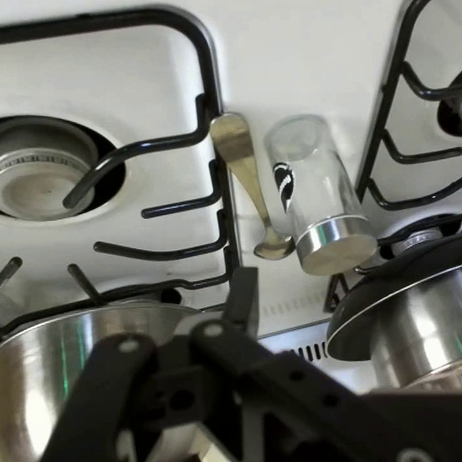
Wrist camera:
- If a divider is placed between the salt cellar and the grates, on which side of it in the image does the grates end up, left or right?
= left
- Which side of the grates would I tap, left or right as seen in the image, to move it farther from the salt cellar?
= right
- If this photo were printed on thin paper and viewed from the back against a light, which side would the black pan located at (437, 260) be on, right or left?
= left
